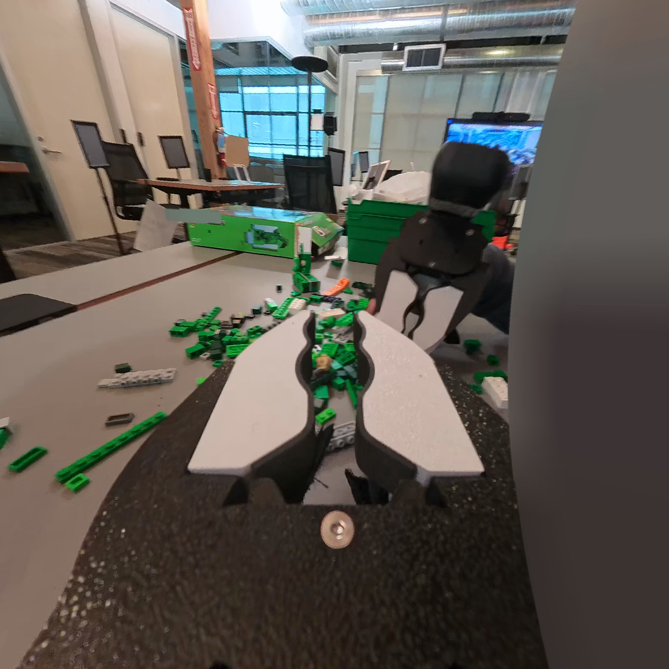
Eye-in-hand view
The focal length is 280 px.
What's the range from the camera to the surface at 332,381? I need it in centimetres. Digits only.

25.4

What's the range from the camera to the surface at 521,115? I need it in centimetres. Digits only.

454.4

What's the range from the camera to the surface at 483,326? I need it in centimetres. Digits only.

38.3

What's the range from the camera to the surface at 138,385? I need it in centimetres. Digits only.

24.1

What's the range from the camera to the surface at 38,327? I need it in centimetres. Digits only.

31.1

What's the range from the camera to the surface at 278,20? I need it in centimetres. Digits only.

388.9

